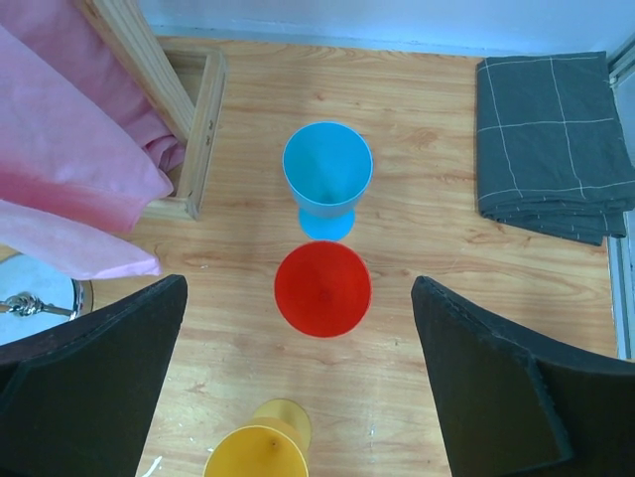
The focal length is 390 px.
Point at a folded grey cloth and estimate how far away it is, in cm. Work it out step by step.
Position in the image: (551, 139)
Endpoints: (475, 152), (626, 148)
Span in pixels = √((626 − 475)² + (152 − 148)²) = 151 px
Real span ≈ 19.1 cm
Distance = focal length × real span ÷ span in pixels = 390 × 19.1 ÷ 151 = 49.3 cm
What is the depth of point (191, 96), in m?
0.529
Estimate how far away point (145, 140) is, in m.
0.453
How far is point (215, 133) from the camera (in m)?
0.548
